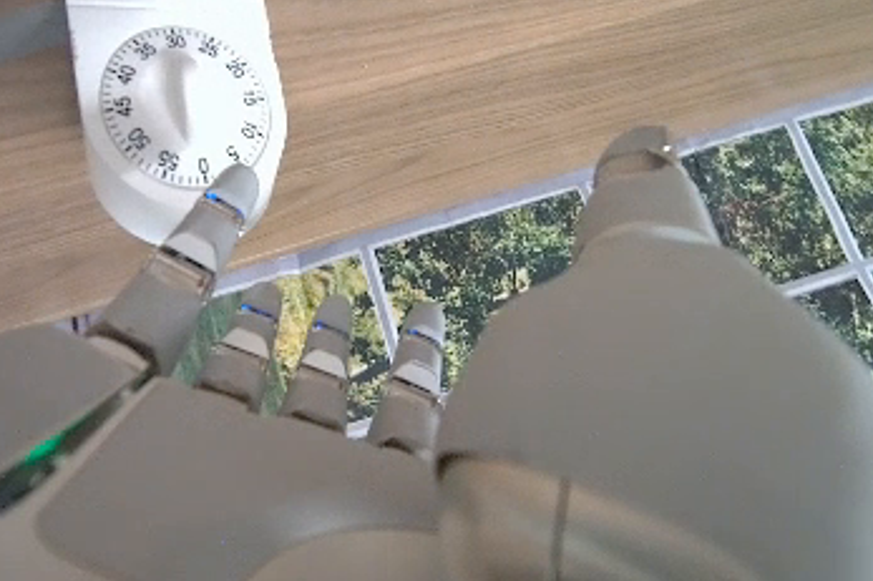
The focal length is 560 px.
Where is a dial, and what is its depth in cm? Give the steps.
Location: (177, 99)
Edges: (112, 140), (256, 68)
Apparent span = √((256 - 112)² + (140 - 68)²) = 161 px
Actual span ≈ 6.4 cm
Distance from the camera = focal length × actual span / apparent span = 560 × 6.4 / 161 = 22.3 cm
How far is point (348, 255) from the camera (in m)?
0.474
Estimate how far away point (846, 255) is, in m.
0.483
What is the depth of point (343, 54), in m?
0.289
